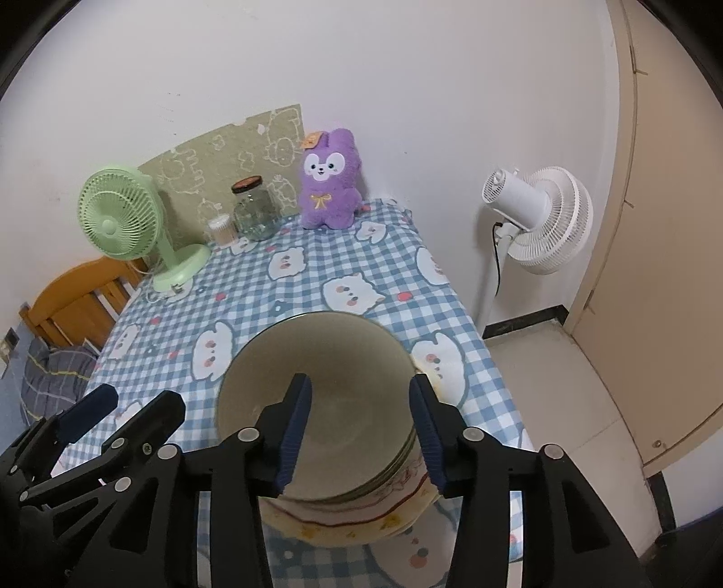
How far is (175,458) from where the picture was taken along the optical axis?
0.200ft

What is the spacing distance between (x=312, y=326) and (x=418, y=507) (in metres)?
0.159

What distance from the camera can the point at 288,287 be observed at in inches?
17.80

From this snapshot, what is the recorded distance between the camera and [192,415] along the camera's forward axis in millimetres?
295

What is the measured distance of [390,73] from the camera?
450mm

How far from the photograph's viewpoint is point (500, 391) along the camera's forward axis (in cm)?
26.5

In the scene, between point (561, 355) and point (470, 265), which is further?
point (561, 355)

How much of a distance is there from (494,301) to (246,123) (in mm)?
1047

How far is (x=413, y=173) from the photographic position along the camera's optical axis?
632mm

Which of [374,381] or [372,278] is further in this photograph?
[372,278]

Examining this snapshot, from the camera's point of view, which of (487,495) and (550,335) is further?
(550,335)

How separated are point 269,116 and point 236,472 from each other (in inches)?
25.87

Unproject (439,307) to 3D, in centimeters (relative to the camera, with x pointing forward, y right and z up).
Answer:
(36.7, 10.9, 0.5)

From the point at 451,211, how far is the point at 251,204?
1.735ft

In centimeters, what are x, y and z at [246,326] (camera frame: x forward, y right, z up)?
(40.1, -17.3, -2.4)

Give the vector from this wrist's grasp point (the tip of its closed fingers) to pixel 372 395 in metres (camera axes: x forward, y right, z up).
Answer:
(0.051, 0.008, -0.020)

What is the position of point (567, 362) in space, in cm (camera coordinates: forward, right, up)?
(100.7, 96.0, -23.4)

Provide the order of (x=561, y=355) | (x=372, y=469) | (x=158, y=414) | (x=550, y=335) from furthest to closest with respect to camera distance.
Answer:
(x=550, y=335) > (x=561, y=355) > (x=372, y=469) > (x=158, y=414)

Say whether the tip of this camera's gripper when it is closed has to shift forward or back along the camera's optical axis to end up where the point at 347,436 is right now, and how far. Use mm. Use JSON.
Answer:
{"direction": "forward", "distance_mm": 45}

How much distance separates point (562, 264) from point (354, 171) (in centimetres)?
50.4

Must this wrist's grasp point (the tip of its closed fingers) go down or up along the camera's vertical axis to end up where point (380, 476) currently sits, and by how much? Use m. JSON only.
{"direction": "down", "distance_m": 0.047}

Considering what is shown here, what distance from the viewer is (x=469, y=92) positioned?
1.600 ft

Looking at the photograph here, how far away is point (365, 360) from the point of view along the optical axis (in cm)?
18.6

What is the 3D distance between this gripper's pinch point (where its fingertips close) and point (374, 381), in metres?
0.052

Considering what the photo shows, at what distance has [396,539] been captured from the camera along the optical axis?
7.08 inches

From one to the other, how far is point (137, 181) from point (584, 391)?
159.7 centimetres

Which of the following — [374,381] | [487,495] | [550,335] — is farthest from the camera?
[550,335]
